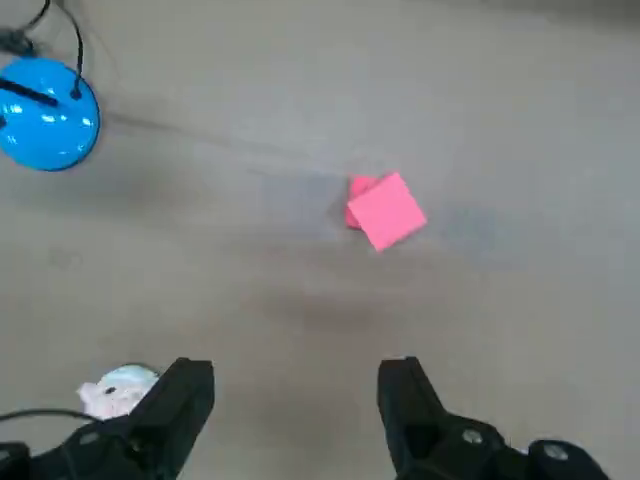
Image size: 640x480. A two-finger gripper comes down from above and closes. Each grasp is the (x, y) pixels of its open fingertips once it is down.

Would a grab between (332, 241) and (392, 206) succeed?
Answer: No

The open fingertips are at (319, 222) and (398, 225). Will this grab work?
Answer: No

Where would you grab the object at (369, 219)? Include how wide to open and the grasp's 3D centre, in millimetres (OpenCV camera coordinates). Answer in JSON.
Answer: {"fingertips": [[351, 230], [414, 191]], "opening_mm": 80, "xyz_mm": [65, -36, 423]}

